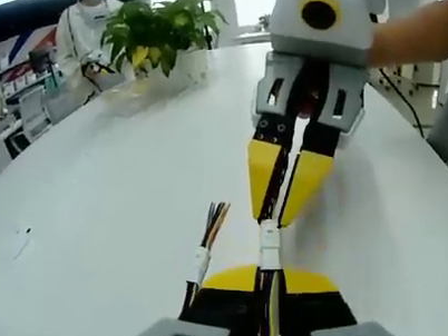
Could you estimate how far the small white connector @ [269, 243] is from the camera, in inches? 5.2 in.
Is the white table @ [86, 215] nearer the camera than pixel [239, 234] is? No.
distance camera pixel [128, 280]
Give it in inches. 7.3 in.
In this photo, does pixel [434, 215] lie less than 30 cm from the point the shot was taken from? Yes.
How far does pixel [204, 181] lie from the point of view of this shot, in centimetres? 28.6 cm.
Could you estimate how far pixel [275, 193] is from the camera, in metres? 0.146 m.
